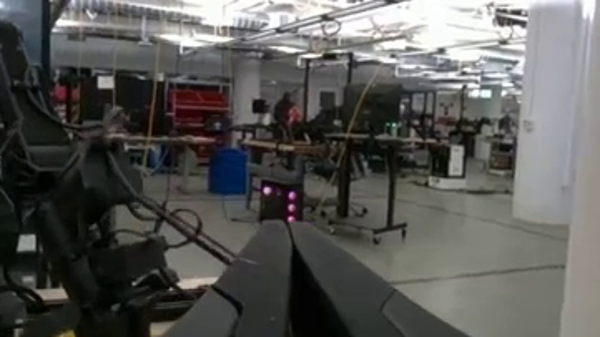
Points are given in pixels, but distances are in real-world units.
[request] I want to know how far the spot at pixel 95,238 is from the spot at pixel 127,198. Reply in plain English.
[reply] About 0.05 m.
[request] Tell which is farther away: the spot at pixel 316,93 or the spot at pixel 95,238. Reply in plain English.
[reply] My answer is the spot at pixel 316,93.
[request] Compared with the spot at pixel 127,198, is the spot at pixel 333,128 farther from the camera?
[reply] yes
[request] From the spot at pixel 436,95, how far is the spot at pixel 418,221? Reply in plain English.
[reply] Straight line: 1.57 m.
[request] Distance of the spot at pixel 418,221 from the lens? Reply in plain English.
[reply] Depth: 5.41 m.
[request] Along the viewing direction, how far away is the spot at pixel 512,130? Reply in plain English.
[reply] It's about 6.25 m away.
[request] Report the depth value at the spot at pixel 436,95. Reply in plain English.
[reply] Its depth is about 6.17 m.
